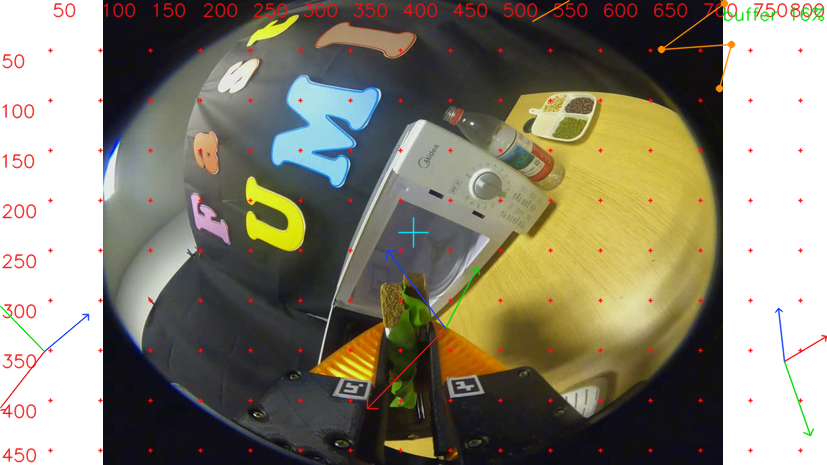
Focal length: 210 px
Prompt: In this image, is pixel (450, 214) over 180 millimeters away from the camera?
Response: Yes

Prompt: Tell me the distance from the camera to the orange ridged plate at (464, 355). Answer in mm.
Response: Approx. 88 millimeters

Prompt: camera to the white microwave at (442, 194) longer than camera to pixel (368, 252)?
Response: No

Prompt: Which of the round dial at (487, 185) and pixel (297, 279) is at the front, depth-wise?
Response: The round dial at (487, 185)

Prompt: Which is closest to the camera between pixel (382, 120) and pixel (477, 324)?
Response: Pixel (477, 324)

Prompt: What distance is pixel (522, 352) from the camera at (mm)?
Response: Approx. 216 millimeters

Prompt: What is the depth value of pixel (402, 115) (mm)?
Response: Approx. 478 millimeters

